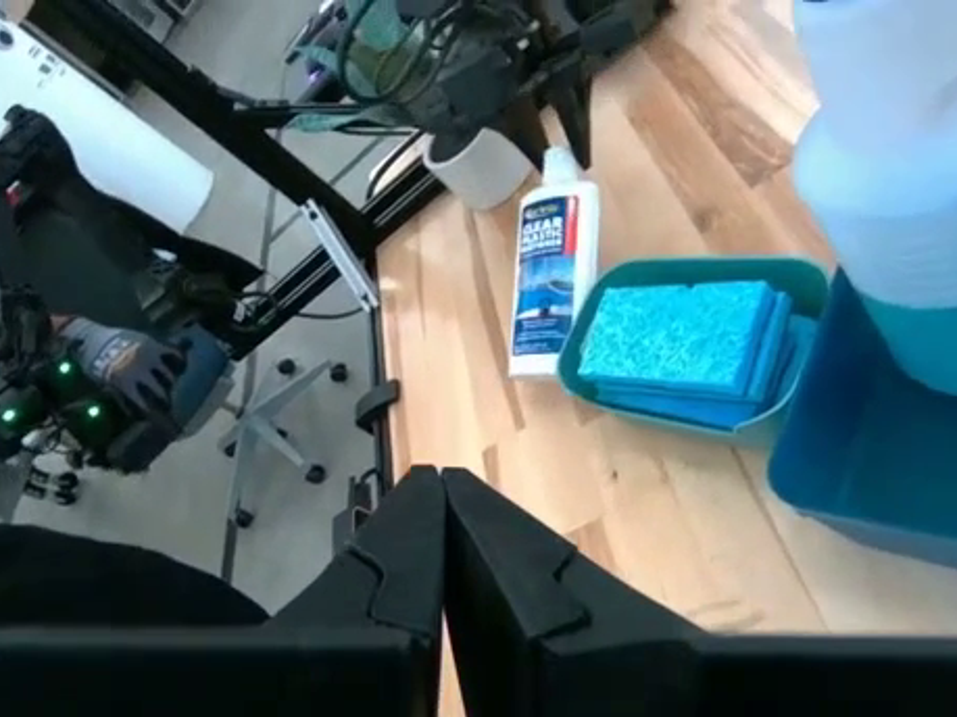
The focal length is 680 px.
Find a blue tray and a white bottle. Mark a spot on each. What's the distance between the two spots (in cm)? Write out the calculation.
Blue tray: pixel (908, 465), depth ≈ 33.7 cm
White bottle: pixel (559, 207), depth ≈ 51.0 cm
Offset in the image plane ≈ 21.5 cm
Depth offset = 51.0 - 33.7 = 17.3 cm
Straight-line distance = sqrt(offset in the image plane^2 + depth offset^2) = sqrt(21.5^2 + 17.3^2) = 27.6 cm
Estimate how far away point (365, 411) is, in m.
0.69
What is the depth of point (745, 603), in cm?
36.5
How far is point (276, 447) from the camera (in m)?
2.33
